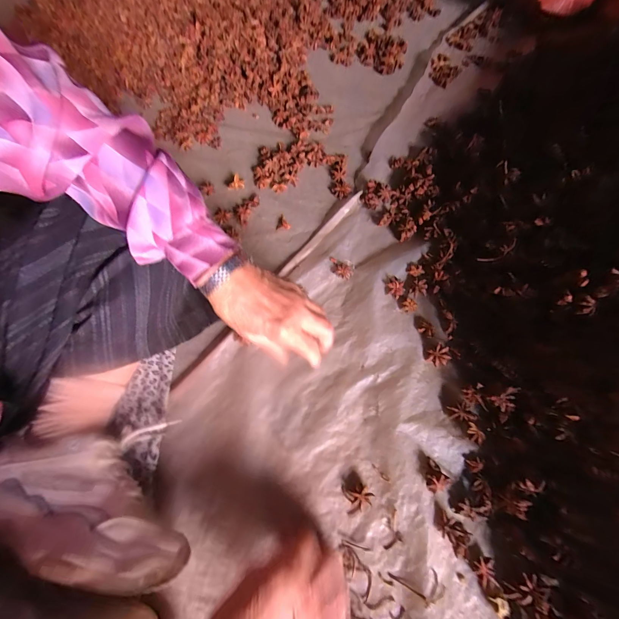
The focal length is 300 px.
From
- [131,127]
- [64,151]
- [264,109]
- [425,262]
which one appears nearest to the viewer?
[64,151]

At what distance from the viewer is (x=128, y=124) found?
272mm

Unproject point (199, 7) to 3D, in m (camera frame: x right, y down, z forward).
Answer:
(-0.258, -0.706, 0.705)

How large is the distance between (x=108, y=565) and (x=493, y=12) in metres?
1.126

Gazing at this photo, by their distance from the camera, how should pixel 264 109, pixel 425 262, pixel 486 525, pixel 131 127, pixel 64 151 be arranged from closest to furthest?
1. pixel 64 151
2. pixel 131 127
3. pixel 486 525
4. pixel 425 262
5. pixel 264 109

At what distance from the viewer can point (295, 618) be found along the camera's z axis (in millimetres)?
253

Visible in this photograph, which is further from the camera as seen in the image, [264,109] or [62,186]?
[264,109]

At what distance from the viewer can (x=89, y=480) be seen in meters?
0.299

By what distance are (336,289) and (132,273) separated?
0.853ft

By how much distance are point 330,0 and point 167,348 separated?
3.193 feet

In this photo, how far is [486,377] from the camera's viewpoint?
0.363 meters

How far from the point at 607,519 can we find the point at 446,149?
51.5 centimetres

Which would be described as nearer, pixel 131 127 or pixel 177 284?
pixel 131 127

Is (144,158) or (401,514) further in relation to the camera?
(401,514)

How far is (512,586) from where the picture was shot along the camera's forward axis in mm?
299

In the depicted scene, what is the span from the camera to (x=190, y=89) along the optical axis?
62.5 centimetres

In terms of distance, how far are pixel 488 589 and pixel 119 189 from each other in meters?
0.523

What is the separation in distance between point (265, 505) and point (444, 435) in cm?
22.3

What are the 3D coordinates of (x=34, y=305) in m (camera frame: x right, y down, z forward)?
(-0.289, -0.004, 0.318)

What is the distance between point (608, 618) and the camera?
263mm

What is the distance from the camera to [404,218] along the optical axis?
0.474 m

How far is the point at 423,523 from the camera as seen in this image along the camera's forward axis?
1.064ft

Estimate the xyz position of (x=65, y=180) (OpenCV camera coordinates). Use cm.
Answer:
(-21.3, -11.2, 26.3)
